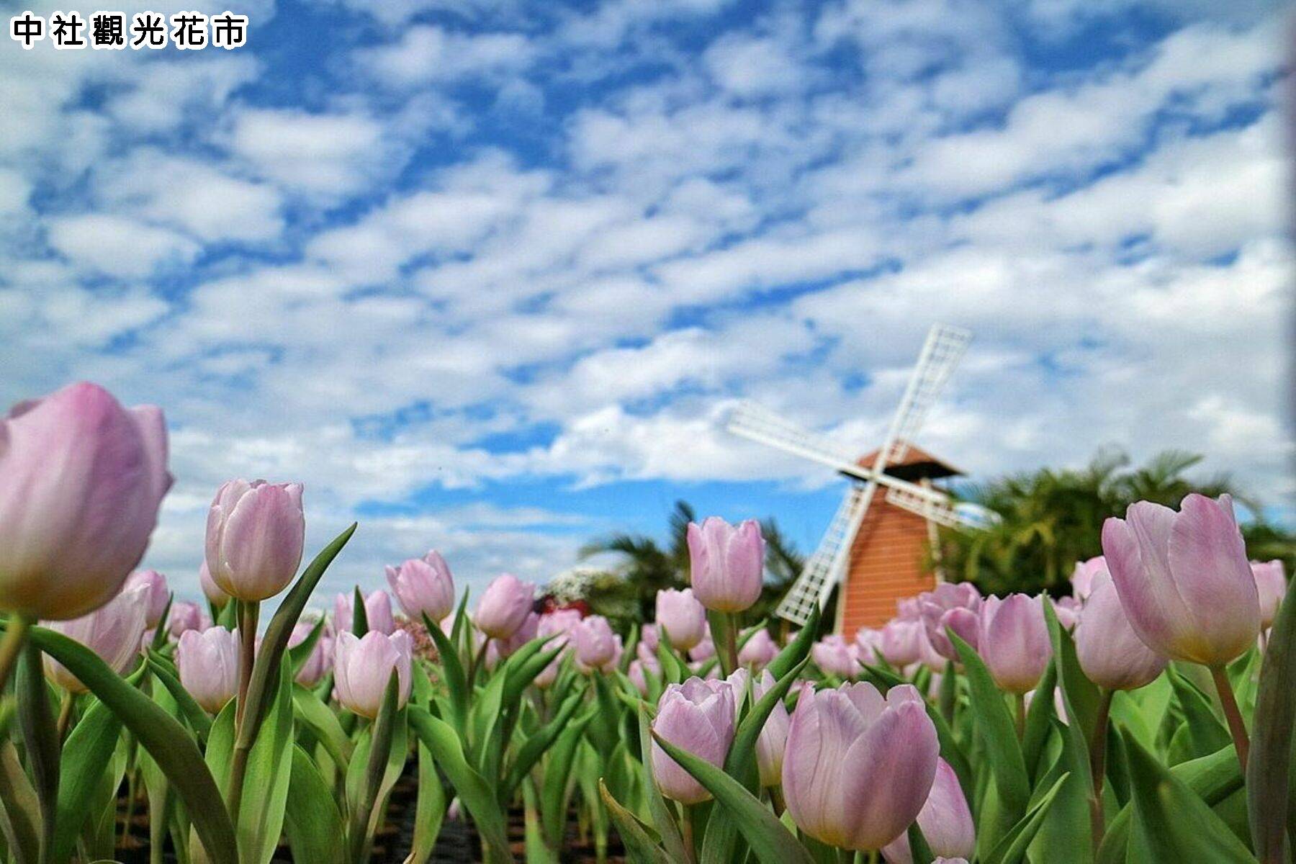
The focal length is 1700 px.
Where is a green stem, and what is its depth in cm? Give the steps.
Location: (1099, 766)
Opposite edges: (1095, 849), (1103, 690)
Size in pixels = √((1103 - 1095)² + (849 - 690)²) = 159 px
True size ≈ 7.7 cm
Distance from the camera = focal length × true size / size in pixels = 1700 × 7.7 / 159 = 82.3 cm
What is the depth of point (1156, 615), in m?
0.785
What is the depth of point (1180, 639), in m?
0.784
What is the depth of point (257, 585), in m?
0.809
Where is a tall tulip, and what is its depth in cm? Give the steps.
Location: (1189, 587)
Opposite edges: (1150, 502), (1245, 763)
Size in pixels = √((1245 - 1150)² + (763 - 502)²) = 278 px
True size ≈ 12.9 cm
Distance from the camera = focal length × true size / size in pixels = 1700 × 12.9 / 278 = 78.9 cm
